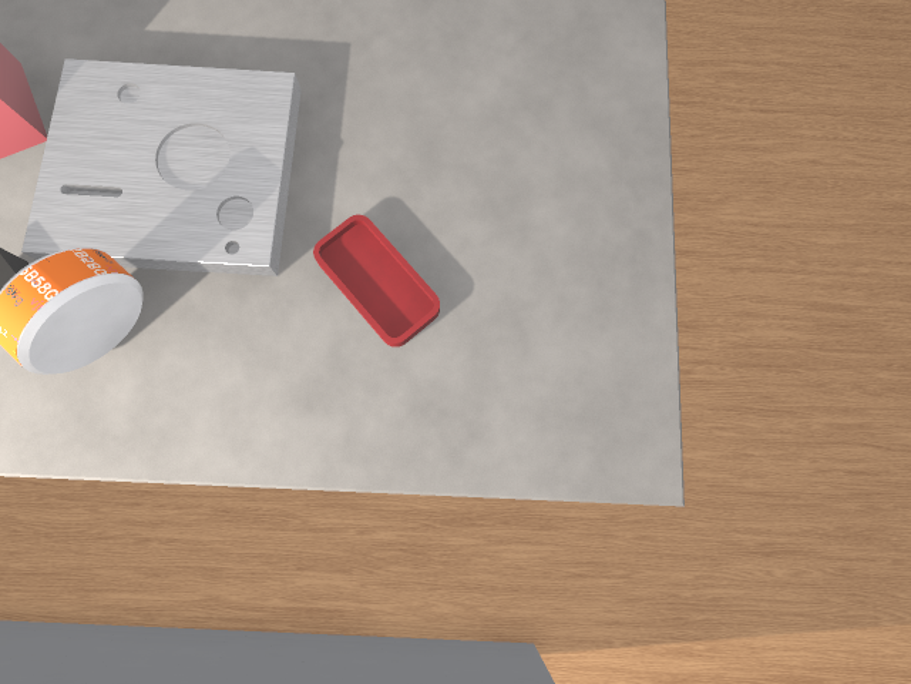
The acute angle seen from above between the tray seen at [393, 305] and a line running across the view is 49°.
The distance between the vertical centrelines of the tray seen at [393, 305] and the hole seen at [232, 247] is 103 millimetres.
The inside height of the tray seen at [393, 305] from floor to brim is 8 millimetres.
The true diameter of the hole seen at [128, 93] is 17 millimetres.
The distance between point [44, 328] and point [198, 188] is 145 millimetres.
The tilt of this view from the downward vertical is 13°.
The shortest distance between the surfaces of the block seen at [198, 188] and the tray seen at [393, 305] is 27 millimetres.
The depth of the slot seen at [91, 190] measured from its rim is 10 millimetres.
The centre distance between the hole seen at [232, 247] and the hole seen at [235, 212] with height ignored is 26 millimetres.
